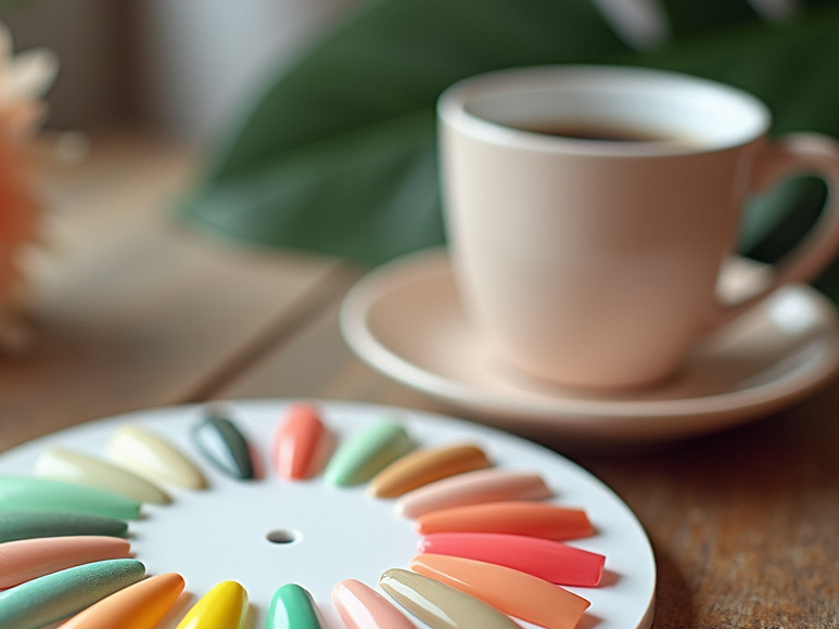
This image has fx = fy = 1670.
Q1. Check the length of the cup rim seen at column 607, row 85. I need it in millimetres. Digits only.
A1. 80

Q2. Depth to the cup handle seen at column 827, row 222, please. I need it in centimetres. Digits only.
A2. 40.4

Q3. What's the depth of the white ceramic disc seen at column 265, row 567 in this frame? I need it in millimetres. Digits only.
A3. 318

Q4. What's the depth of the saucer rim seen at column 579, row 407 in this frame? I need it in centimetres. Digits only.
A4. 36.3

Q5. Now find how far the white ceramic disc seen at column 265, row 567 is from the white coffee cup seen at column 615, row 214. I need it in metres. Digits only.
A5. 0.115

